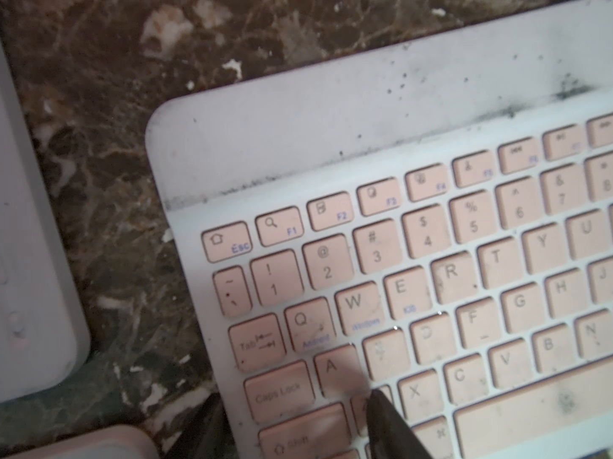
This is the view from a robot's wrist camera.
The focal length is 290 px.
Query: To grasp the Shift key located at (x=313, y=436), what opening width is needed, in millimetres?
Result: 14mm
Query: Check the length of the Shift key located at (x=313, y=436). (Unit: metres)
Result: 0.028m
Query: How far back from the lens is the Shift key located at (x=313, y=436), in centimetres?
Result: 9.1cm
